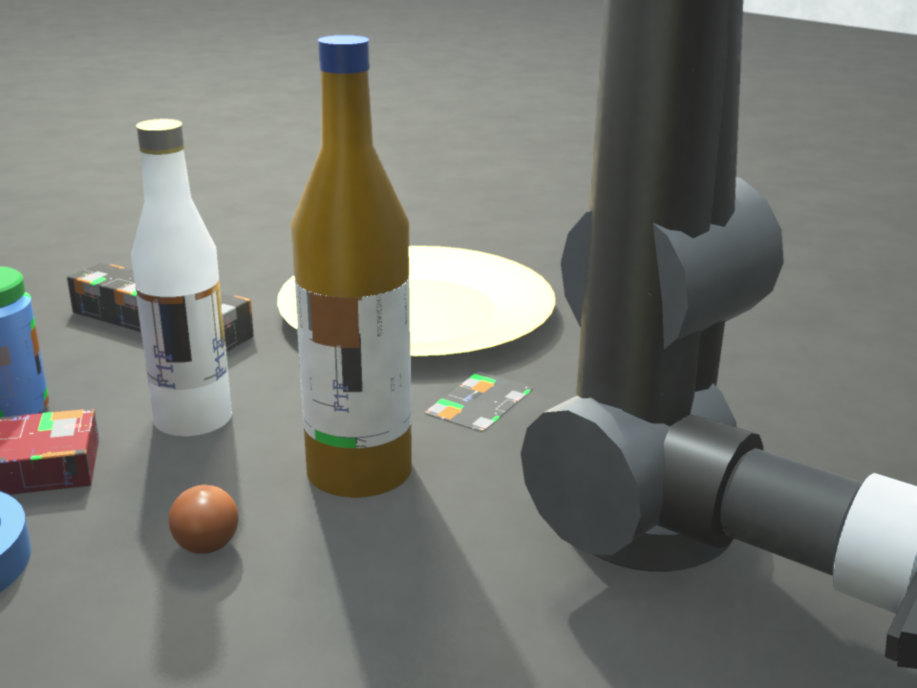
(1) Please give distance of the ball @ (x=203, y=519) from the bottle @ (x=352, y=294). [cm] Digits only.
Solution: 16.5
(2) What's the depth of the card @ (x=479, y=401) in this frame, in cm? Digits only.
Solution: 83.3
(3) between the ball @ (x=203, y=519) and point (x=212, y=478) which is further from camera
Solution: point (x=212, y=478)
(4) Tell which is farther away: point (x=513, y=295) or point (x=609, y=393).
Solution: point (x=513, y=295)
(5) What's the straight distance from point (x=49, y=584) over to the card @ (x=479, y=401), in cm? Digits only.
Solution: 35.2
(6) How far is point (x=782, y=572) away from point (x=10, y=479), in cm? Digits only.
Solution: 51.5
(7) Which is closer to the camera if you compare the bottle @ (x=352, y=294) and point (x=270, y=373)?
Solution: bottle @ (x=352, y=294)
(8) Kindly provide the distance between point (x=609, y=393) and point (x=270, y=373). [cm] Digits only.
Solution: 38.3
